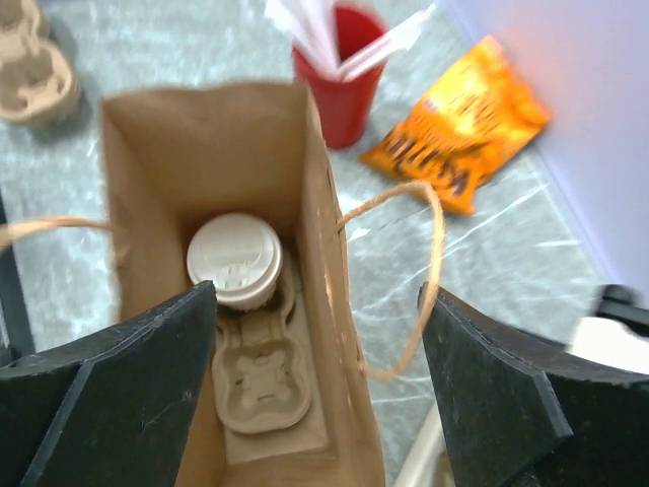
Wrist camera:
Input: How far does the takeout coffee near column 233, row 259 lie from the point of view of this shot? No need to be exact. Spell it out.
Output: three hundred seventy-nine millimetres
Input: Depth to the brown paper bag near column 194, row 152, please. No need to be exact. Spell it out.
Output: two hundred eighty-one millimetres
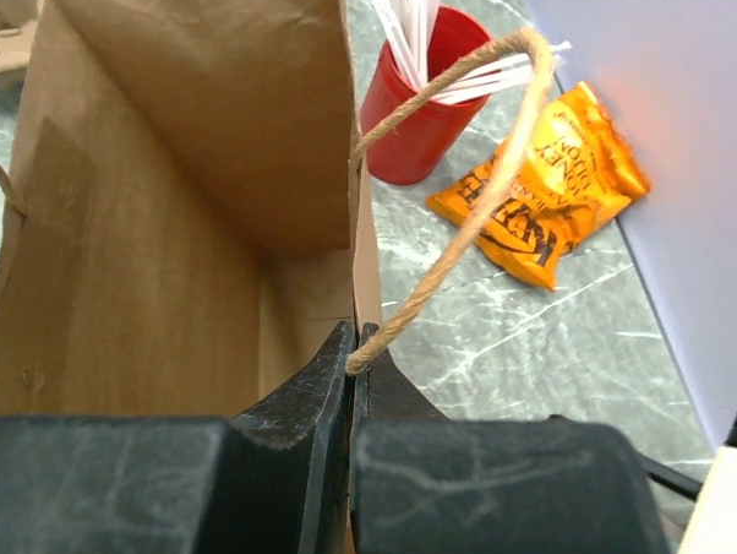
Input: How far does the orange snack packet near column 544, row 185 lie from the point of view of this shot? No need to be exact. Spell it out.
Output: five hundred fifty-five millimetres
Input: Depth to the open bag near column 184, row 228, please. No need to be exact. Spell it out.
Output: two hundred eighty-three millimetres
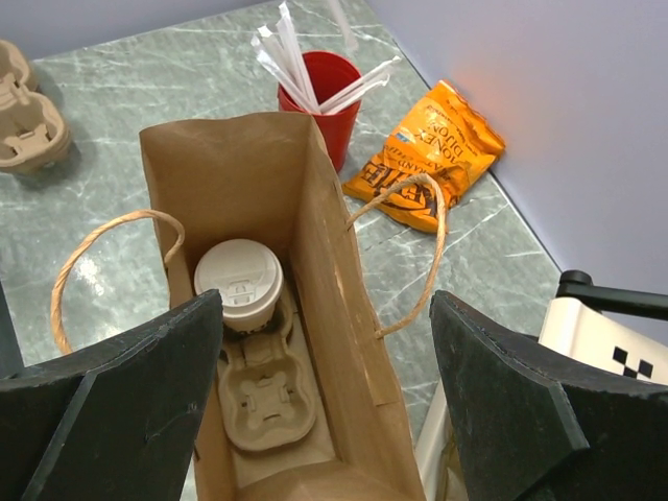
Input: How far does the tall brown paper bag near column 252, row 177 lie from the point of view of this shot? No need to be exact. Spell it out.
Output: three hundred fifty millimetres
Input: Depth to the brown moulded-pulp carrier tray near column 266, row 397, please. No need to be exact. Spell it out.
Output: five hundred three millimetres
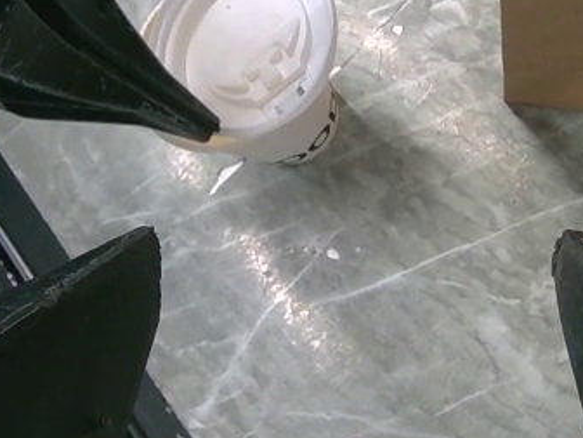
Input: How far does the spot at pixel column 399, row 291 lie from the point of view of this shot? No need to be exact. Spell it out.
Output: three hundred eighty-seven millimetres
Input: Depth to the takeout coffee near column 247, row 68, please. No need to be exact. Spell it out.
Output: three hundred eleven millimetres
